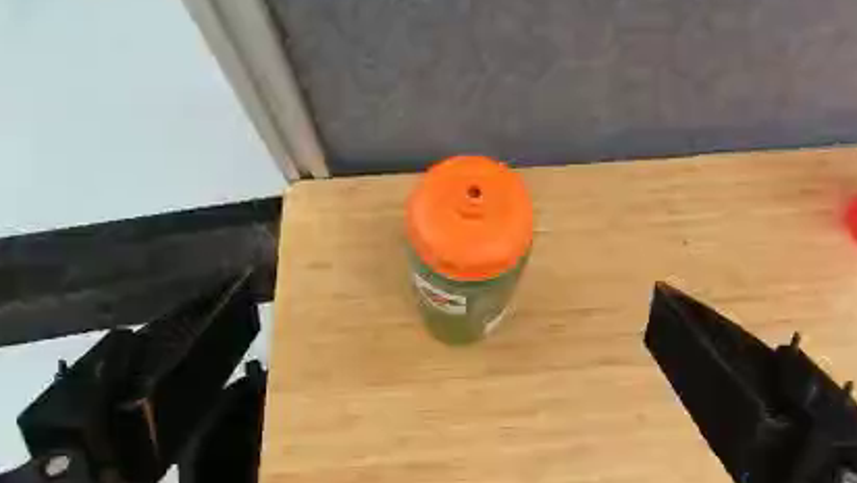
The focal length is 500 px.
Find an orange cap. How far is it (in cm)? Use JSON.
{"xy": [466, 213], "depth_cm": 24.9}
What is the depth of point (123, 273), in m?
1.123
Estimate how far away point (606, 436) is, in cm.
39.0
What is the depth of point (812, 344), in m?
0.425
